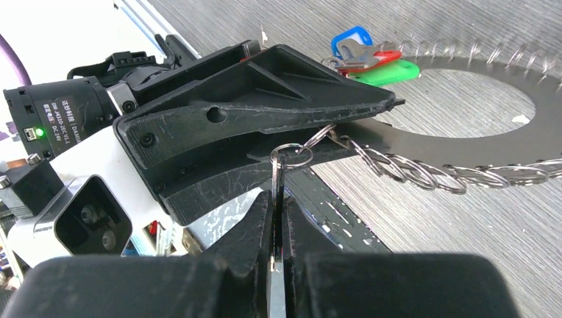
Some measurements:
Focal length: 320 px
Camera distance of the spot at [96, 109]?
Approximately 202 mm

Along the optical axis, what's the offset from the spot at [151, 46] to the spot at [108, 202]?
Approximately -425 mm

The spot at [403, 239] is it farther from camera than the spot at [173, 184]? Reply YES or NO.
YES

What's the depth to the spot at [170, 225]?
Approximately 819 mm

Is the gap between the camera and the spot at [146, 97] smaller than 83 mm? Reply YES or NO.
NO

